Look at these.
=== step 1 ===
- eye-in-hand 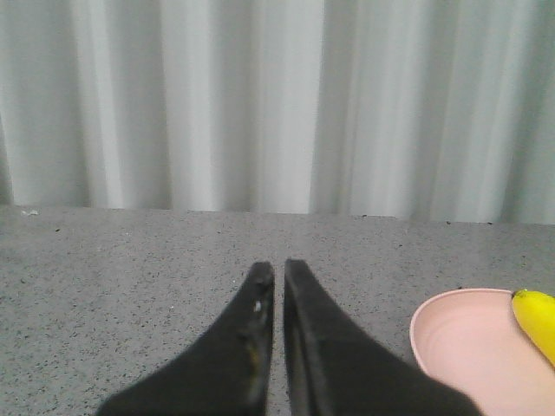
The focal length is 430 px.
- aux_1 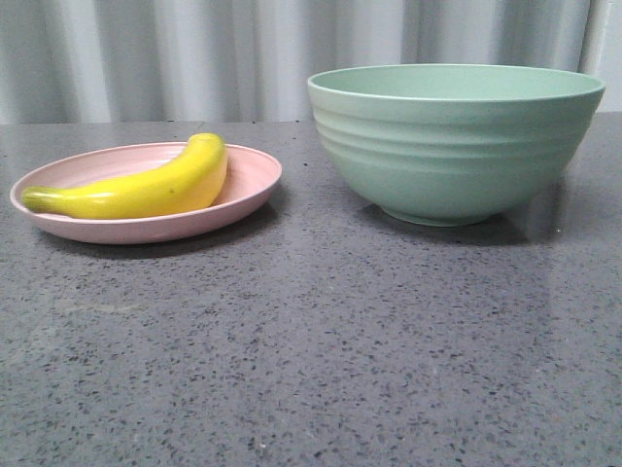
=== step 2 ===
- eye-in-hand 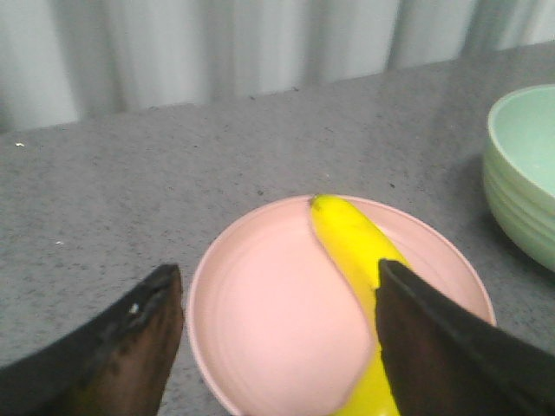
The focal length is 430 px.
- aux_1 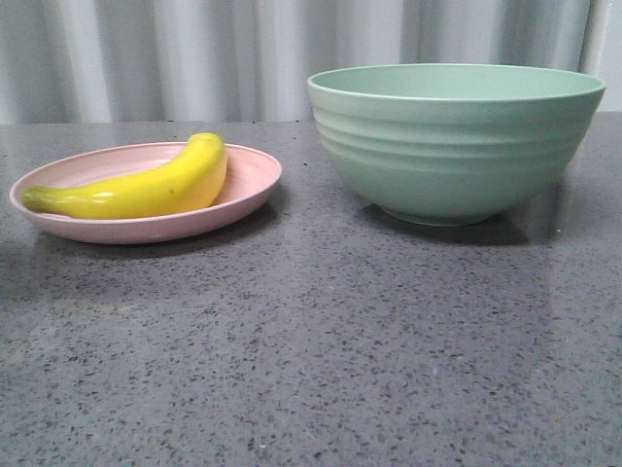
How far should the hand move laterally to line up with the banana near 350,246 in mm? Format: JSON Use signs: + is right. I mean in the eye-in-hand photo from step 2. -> {"right_mm": 55}
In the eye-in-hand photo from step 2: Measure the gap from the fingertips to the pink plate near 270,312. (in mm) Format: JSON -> {"value_mm": 195}
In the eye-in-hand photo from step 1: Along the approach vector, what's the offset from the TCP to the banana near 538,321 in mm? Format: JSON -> {"value_mm": 209}
